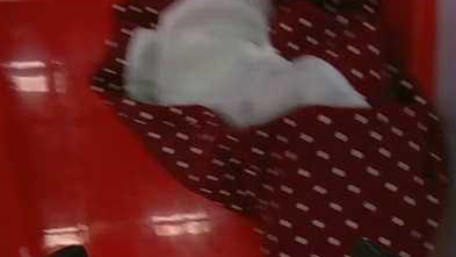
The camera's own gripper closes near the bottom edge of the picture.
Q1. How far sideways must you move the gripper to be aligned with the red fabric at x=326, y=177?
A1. Right by 5.9 centimeters.

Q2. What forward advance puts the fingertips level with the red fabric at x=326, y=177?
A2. 9.6 centimeters.

